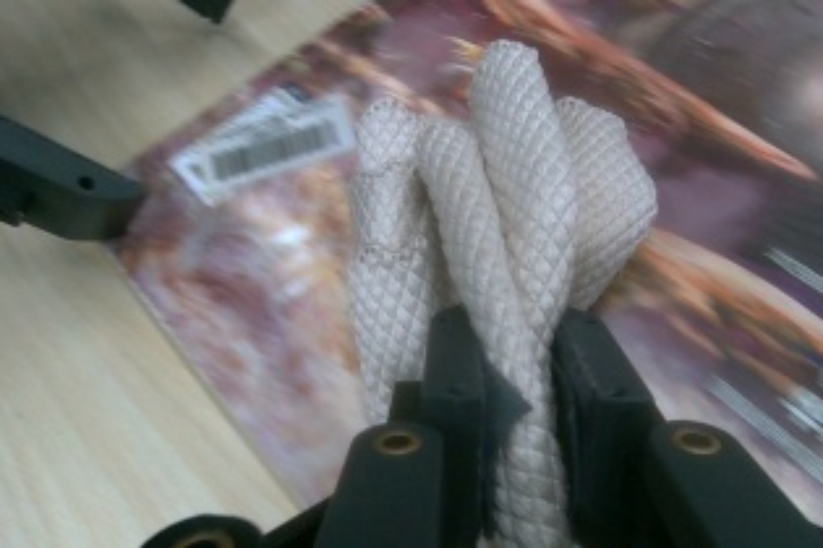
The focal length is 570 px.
**How long is the barcode label located at x=286, y=137 at its longest point? Roughly is fine. Answer in a sentence.**
The true length of the barcode label located at x=286, y=137, not its pixel size, is 4 centimetres.

